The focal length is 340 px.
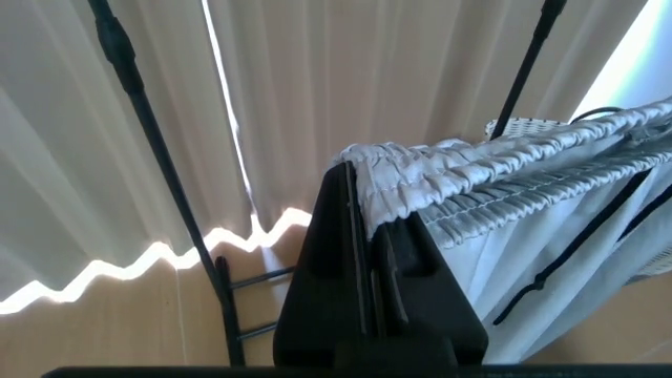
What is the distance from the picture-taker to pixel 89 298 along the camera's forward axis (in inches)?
40.05

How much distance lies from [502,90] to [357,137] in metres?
0.542

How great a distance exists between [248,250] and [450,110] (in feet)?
2.683

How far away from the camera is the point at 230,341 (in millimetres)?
919

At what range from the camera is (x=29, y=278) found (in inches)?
38.19

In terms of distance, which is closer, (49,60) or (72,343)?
(49,60)

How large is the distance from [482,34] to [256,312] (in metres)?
1.026

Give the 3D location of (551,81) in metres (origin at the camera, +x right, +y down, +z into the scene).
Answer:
(0.794, -0.391, 1.242)

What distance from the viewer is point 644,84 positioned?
1.199 meters

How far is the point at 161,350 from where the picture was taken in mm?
926

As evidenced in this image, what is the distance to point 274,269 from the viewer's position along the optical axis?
3.628 ft

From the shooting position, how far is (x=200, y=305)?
1.013 m

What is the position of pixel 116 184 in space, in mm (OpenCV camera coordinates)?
(-562, -11, 881)

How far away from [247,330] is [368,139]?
66.2 centimetres

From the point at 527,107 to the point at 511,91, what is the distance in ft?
2.098

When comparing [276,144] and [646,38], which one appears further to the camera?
[646,38]

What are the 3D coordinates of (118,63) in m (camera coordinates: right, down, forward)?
(-0.276, -0.160, 0.437)

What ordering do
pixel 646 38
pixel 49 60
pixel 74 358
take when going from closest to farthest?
pixel 49 60, pixel 74 358, pixel 646 38

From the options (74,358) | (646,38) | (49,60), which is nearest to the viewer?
(49,60)

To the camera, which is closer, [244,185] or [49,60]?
[49,60]

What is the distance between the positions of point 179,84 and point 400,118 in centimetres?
62.8

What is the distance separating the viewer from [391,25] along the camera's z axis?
0.840m

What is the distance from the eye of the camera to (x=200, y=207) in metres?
1.051
